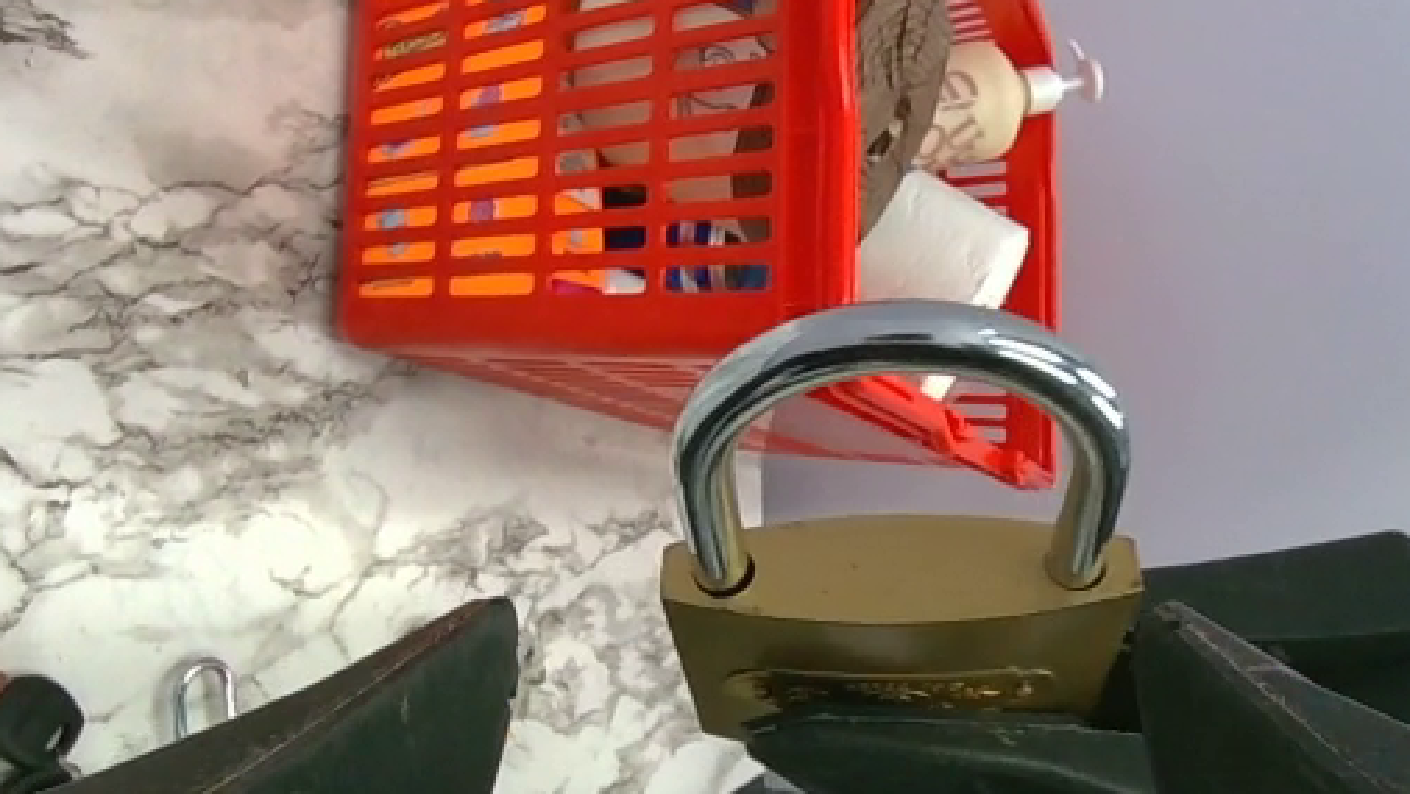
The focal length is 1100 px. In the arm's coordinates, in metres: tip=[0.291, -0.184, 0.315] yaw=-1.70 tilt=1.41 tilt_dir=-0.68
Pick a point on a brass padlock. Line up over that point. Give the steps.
Brass padlock: pixel (912, 611)
Where the gripper would land: (822, 616)
Gap right in the image ≈ 0.006 m
Gap up in the image ≈ 0.001 m
Image right, in the arm's axes = (cos(yaw), sin(yaw)) = (cos(-1.70), sin(-1.70)) = (-0.129, -0.992)
Image up, in the arm's axes = (-sin(yaw), cos(yaw)) = (0.992, -0.129)
Move = gap right · image right + gap up · image up = 0.006 · (-0.129, -0.992) + 0.001 · (0.992, -0.129) = (0.000, -0.006) m
Goal = tip + move = (0.291, -0.184) + (0.000, -0.006) = (0.291, -0.190) m
Distance to move = √(0.000² + (-0.006)²) = 0.006 m
Lined up already (within 0.02 m)? 0.006 < 0.02, so yes
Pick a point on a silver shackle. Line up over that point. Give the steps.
Silver shackle: pixel (815, 352)
Where the gripper would land: (822, 616)
Gap right in the image ≈ -0.033 m
Gap up in the image ≈ 0.029 m
Image right, in the arm's axes = (cos(yaw), sin(yaw)) = (cos(-1.70), sin(-1.70)) = (-0.129, -0.992)
Image up, in the arm's axes = (-sin(yaw), cos(yaw)) = (0.992, -0.129)
Move = gap right · image right + gap up · image up = -0.033 · (-0.129, -0.992) + 0.029 · (0.992, -0.129) = (0.033, 0.029) m
Goal = tip + move = (0.291, -0.184) + (0.033, 0.029) = (0.324, -0.155) m
Distance to move = √(0.033² + 0.029²) = 0.044 m
Lined up already (within 0.02 m)? 0.044 ≥ 0.02, so no
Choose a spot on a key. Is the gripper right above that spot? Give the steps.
Key: pixel (34, 717)
Where the gripper would land: (822, 616)
Gap right in the image ≈ 0.104 m, ignoring height (the point only appears left of the landing spot because of the viewpoint)
Gap up in the image ≈ -0.031 m
Image right, in the arm's axes = (cos(yaw), sin(yaw)) = (cos(-1.70), sin(-1.70)) = (-0.129, -0.992)
Image up, in the arm's axes = (-sin(yaw), cos(yaw)) = (0.992, -0.129)
Move = gap right · image right + gap up · image up = 0.104 · (-0.129, -0.992) + (-0.031) · (0.992, -0.129) = (-0.044, -0.099) m
Goal = tip + move = (0.291, -0.184) + (-0.044, -0.099) = (0.247, -0.283) m
Distance to move = √((-0.044)² + (-0.099)²) = 0.108 m
Lined up (within 0.02 m)? 0.108 ≥ 0.02, so no
